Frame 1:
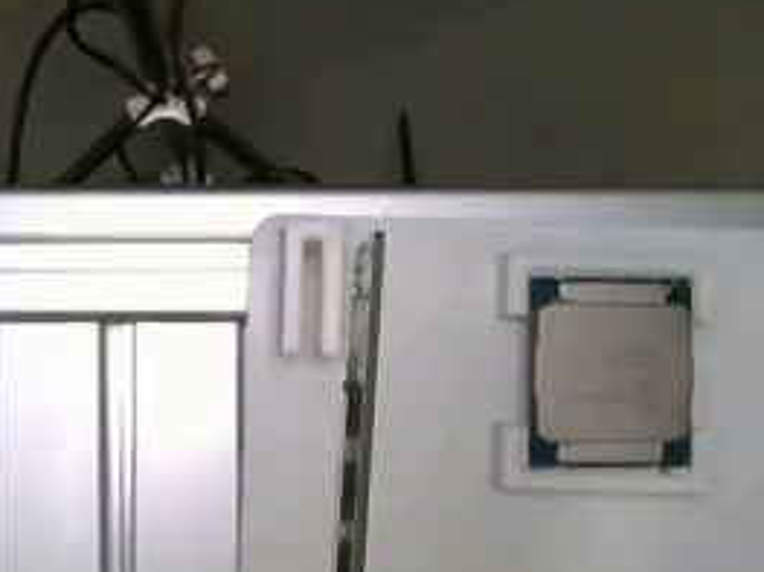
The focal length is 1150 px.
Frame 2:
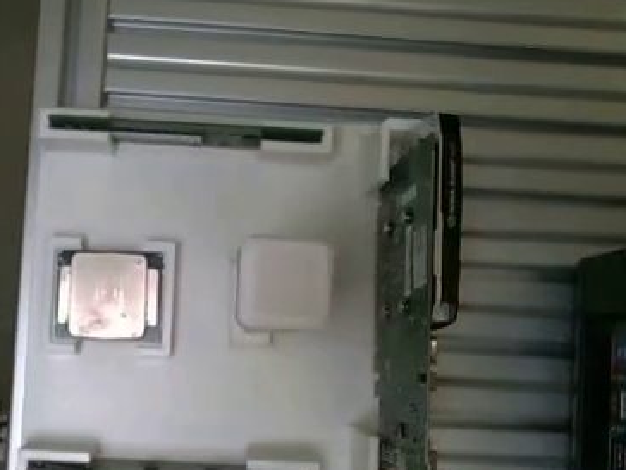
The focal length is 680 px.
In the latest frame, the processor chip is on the left.
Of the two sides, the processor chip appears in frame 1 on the right.
